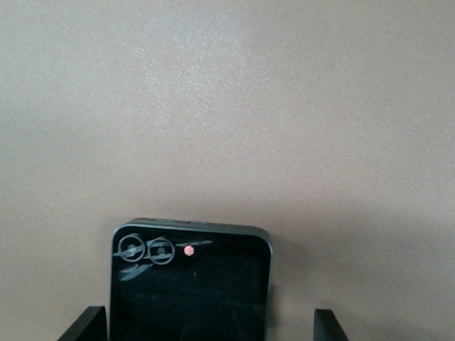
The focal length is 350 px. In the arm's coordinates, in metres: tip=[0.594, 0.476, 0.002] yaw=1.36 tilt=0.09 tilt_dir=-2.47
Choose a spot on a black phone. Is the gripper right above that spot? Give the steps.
Black phone: at (191, 281)
Going straight down, the gripper lands at: (213, 317)
Error right in the picture ≈ -0.009 m
Error up in the picture ≈ 0.021 m
Picture right, in the arm's axes = (cos(yaw), sin(yaw)) = (cos(1.36), sin(1.36)) = (0.209, 0.978)
Picture up, in the arm's axes = (-sin(yaw), cos(yaw)) = (-0.978, 0.209)
Move = error right × picture right + error up × picture up = -0.009 × (0.209, 0.978) + 0.021 × (-0.978, 0.209) = (-0.022, -0.004) m
New position = tip + move = (0.594, 0.476) + (-0.022, -0.004) = (0.572, 0.472) m
Distance to move = √((-0.022)² + (-0.004)²) = 0.022 m
Lined up (within 0.02 m)? 0.022 ≥ 0.02, so no
